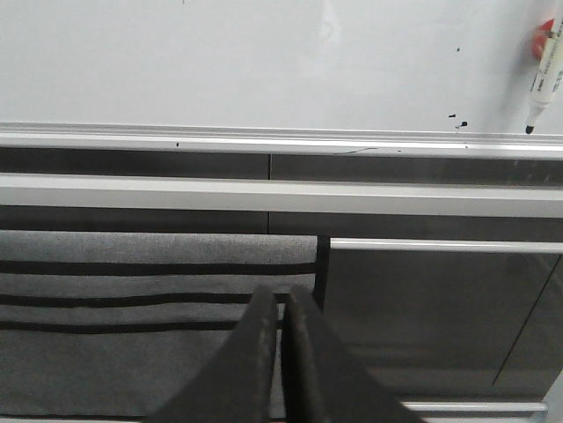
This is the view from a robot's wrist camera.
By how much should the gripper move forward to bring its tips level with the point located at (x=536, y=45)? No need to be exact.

197 mm from the fingertips.

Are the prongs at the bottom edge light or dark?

The prongs at the bottom edge are dark.

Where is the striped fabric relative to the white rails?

The striped fabric is under the white rails.

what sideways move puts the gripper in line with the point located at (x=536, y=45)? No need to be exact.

That's 166 mm right.

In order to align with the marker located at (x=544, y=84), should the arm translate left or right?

Should be right.

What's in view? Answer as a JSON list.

["white panel", "white rails", "grey fabric with black stripes", "white pen-like object with a dark tip", "round red object", "dark blurry prongs"]

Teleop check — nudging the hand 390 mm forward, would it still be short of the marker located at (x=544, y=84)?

No

